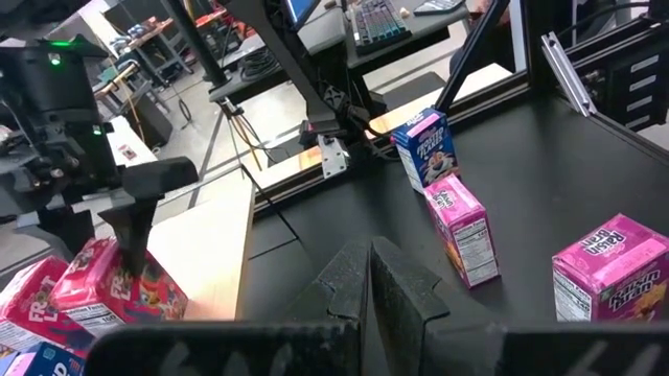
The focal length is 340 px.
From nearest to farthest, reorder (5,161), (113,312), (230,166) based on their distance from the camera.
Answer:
(5,161), (113,312), (230,166)

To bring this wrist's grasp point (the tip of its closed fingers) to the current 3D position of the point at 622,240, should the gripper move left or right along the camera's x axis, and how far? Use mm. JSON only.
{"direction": "right", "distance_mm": 211}

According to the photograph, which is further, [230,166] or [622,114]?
[230,166]

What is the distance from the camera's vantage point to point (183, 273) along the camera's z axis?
0.43 metres

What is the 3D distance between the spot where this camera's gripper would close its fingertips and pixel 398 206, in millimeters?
463

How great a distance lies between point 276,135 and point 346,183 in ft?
7.57

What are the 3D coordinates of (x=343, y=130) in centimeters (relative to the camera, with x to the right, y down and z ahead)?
(1.0, -10.8, 60.1)

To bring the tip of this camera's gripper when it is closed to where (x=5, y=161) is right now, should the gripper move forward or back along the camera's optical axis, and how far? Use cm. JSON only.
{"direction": "forward", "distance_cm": 12.8}

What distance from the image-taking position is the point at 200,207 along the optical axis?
1.769 ft

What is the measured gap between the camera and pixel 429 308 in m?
0.06

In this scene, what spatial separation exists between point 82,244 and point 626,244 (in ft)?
1.53

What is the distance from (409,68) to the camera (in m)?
2.88

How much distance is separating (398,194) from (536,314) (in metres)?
0.28

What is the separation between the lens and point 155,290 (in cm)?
34.6

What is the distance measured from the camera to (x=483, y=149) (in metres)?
0.57

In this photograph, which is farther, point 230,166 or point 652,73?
point 230,166

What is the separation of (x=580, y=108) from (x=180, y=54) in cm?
572.6

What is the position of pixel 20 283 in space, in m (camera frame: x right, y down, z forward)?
(-0.299, 0.087, 0.316)

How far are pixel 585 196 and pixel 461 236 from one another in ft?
0.70

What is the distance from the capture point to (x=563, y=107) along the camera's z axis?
0.57 meters

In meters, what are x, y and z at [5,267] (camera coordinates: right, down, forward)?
(-3.012, 0.699, 3.049)

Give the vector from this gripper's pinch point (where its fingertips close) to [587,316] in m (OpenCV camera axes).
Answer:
(0.195, 0.084, 0.164)

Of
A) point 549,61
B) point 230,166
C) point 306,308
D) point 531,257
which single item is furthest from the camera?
point 230,166

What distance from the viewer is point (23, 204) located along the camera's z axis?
0.25 metres

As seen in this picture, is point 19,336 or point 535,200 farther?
point 535,200

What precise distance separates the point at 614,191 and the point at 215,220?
532 mm

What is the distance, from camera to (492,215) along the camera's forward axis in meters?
0.47
